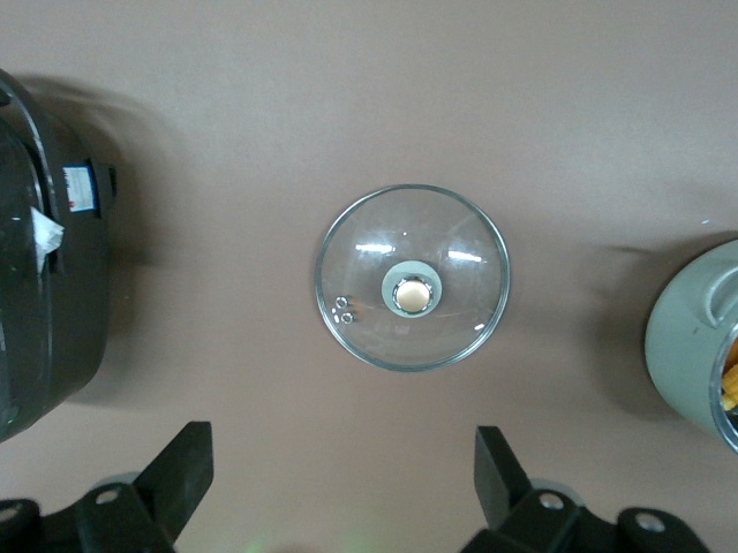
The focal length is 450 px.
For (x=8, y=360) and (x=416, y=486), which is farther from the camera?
(x=416, y=486)

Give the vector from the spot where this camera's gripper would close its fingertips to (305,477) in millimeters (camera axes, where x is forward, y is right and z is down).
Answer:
(478, -87, 221)

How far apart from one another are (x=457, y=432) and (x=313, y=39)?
52.7 centimetres

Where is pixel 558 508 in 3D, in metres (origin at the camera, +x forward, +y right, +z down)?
(0.102, 0.043, 0.052)

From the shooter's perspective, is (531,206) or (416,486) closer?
(531,206)

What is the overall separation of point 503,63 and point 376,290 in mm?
301

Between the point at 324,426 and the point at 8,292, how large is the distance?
39.3cm

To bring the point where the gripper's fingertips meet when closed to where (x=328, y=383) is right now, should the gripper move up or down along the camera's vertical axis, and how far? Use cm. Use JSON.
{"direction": "down", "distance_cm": 7.5}

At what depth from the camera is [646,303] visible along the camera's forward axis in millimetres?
560

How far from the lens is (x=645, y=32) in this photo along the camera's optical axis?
0.49 meters

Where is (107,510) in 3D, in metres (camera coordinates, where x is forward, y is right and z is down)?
(0.098, -0.059, 0.051)

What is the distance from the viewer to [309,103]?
51.5 centimetres

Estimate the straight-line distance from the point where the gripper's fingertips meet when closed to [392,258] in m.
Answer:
0.40

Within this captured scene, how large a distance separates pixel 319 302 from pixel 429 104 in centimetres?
27.2

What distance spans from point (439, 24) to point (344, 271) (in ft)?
0.99

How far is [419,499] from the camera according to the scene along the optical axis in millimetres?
644

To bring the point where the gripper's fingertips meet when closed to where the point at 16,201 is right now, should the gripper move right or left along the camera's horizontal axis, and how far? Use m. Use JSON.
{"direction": "left", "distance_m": 0.297}

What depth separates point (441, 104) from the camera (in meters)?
0.51

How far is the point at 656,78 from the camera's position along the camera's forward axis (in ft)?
1.63

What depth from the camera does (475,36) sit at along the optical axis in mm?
492

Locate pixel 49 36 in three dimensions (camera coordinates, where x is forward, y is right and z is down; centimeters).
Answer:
(50.3, -36.7, -27.8)

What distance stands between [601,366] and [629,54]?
376mm

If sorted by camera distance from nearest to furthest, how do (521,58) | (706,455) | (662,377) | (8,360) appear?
(8,360) → (521,58) → (662,377) → (706,455)

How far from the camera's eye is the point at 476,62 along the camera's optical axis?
0.50 meters

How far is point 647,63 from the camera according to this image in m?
0.49

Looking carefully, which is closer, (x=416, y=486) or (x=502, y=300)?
(x=502, y=300)

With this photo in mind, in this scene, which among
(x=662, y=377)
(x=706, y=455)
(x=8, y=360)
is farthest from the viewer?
(x=706, y=455)
